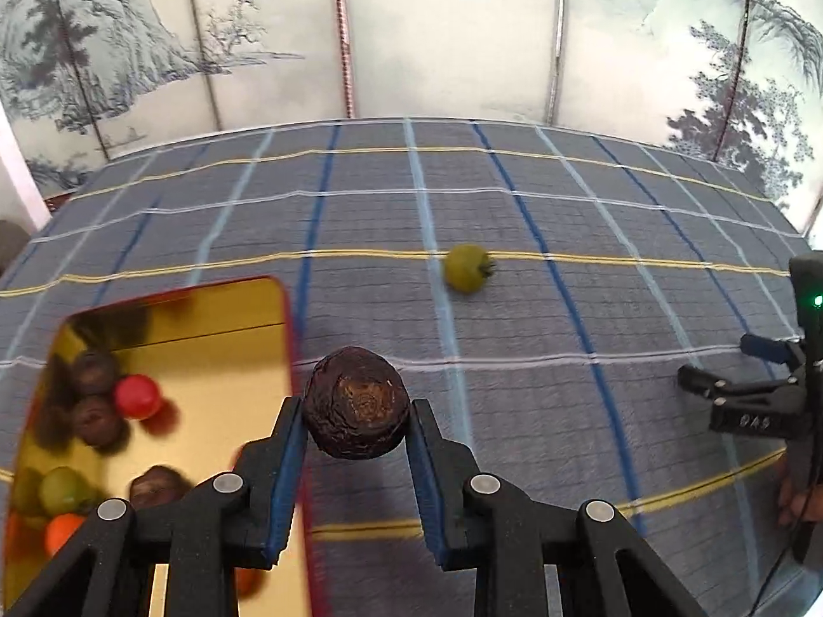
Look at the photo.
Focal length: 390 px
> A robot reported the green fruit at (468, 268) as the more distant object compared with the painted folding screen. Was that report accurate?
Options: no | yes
no
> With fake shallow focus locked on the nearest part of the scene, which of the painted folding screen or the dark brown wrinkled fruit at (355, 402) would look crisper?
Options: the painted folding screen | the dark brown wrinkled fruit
the dark brown wrinkled fruit
